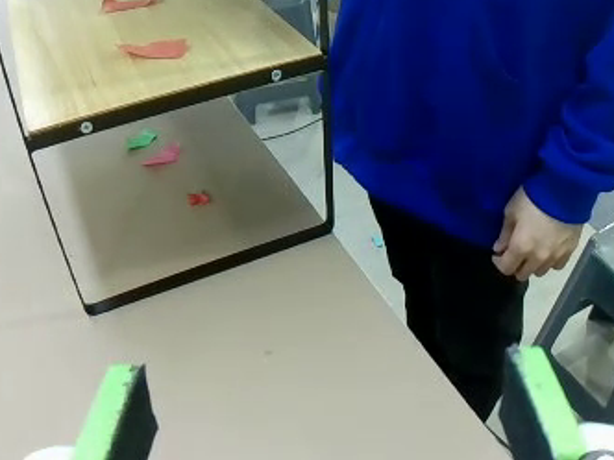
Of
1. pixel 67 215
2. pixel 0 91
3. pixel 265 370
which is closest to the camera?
pixel 265 370

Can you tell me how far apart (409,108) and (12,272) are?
40.1 centimetres

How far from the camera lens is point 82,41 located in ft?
1.555

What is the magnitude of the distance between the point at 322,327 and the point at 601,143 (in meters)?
0.270

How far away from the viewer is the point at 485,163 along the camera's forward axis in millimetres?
614

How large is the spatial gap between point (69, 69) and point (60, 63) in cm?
1.4

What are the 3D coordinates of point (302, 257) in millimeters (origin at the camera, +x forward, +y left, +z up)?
(530, 4, -22)

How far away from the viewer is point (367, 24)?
650mm

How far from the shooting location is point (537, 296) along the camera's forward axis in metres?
1.597

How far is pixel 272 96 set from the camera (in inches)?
92.86

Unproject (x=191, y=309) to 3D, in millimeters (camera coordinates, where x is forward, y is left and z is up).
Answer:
(491, 86, -60)

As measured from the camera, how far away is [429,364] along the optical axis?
1.464 ft

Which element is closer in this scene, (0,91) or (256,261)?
(256,261)

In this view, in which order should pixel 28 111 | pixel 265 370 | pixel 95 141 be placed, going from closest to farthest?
1. pixel 28 111
2. pixel 265 370
3. pixel 95 141

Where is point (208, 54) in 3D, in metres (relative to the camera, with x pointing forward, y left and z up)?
(0.445, 0.068, 0.121)

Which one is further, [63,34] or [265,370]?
[63,34]

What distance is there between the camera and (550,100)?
1.765 feet

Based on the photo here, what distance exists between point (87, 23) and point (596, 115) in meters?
0.419

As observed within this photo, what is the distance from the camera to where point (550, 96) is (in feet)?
1.754

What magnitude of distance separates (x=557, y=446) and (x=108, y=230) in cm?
50.8

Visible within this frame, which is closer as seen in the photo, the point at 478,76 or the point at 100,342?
the point at 100,342

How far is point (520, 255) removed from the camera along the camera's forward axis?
596 mm

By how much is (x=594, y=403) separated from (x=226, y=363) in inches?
44.60
